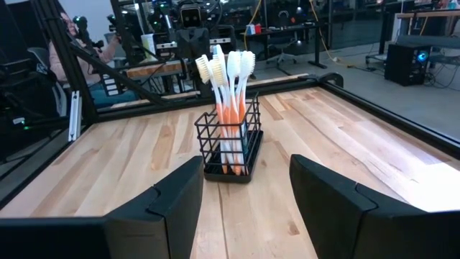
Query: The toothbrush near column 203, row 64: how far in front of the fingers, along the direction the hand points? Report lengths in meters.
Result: 0.211 m
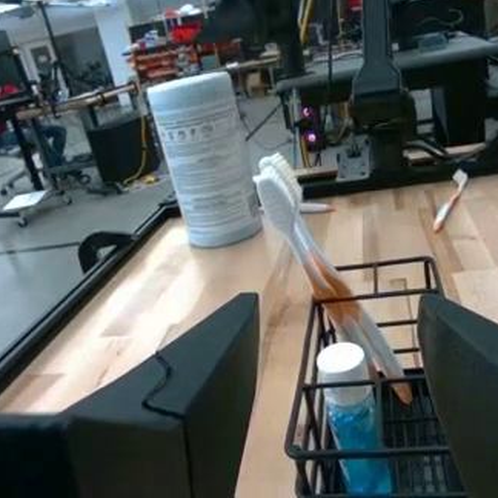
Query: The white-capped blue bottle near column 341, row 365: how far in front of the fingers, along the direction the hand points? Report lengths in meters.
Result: 0.103 m
